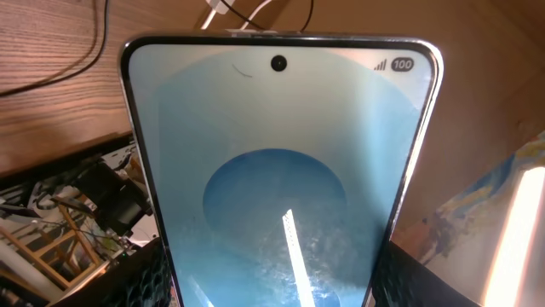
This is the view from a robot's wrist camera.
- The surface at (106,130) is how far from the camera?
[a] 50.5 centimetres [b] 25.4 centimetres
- a
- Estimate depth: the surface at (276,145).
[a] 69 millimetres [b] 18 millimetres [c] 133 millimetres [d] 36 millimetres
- a
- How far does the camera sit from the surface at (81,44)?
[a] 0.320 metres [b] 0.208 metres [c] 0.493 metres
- a
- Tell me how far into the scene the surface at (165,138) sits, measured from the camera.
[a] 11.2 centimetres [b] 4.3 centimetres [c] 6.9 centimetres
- c
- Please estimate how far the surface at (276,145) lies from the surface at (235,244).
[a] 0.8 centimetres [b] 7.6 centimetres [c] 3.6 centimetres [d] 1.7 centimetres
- c
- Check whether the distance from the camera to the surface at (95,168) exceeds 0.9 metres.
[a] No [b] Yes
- a
